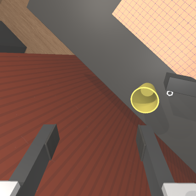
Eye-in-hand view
Q1. Would you say the cup is less than 70cm from the gripper's fingertips?
A1. yes

Q2. The gripper needs to line up with the nut; what side-to-side move does that take? Give it in cm. Reply in plain English.
A2. Relative to the jaws, the side-to-side position of the nut is 19.7cm to the right.

Q3. Ignoring left-right and up-down, how far ahead of the fingers along the approach axis is the nut? Give it in cm. Reply in plain English.
A3. Along where the gripper points, the separation between its tips and the nut is 22.8cm.

Q4. What is the current distance between the fingertips and the box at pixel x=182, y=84? Give it in cm. Reply in plain English.
A4. The separation between the fingertips and the box measures 23.4cm.

